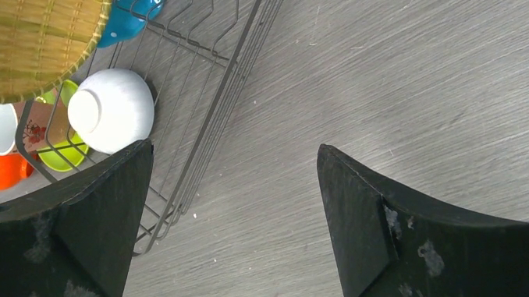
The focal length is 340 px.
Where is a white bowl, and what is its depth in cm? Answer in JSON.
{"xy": [111, 104], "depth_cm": 41.1}
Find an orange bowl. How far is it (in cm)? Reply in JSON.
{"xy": [1, 170], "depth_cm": 52.6}
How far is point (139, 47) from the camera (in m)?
0.492
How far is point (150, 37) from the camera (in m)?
0.483
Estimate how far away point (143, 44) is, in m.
0.489
